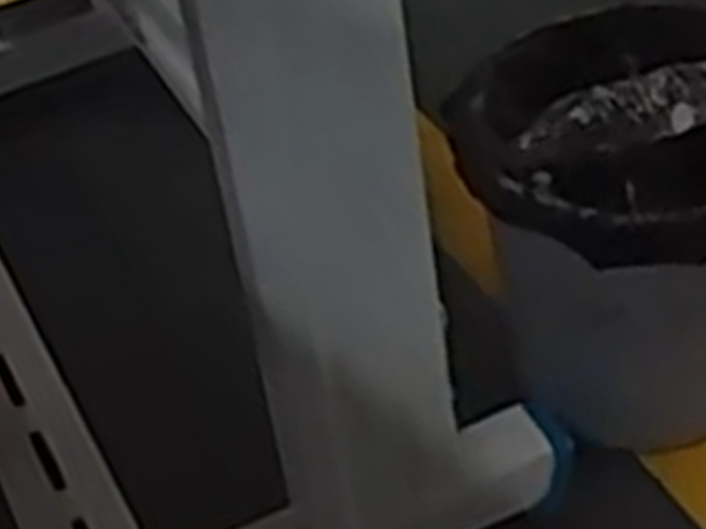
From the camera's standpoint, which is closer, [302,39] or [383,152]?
[302,39]

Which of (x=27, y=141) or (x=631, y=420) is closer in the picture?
(x=631, y=420)

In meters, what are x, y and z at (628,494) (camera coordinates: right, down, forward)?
(0.208, 0.173, 1.279)

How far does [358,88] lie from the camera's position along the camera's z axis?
99.3 centimetres

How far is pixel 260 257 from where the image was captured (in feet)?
3.486

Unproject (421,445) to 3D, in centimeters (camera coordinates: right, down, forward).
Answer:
(4.8, 12.8, 120.2)

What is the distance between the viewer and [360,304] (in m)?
1.118

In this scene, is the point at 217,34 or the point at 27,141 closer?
the point at 217,34

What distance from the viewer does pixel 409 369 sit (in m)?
1.161

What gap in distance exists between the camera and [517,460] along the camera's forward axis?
3.998 ft

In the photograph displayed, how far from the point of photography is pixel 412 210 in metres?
1.084

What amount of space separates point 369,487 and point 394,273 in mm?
169

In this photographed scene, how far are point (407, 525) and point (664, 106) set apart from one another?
0.351 meters

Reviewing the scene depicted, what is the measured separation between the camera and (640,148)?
1207 mm

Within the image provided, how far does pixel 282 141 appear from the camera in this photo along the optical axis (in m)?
1.005

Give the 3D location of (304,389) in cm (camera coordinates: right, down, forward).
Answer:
(-3.2, 8.3, 113.5)

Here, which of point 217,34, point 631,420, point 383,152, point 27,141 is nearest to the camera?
point 217,34

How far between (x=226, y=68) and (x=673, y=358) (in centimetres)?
45.9

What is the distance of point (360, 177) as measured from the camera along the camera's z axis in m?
1.051

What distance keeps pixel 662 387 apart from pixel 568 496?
107 mm

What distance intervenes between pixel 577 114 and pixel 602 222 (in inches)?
4.14

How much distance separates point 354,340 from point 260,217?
0.132 metres

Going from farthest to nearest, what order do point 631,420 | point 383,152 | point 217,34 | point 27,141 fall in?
1. point 27,141
2. point 631,420
3. point 383,152
4. point 217,34
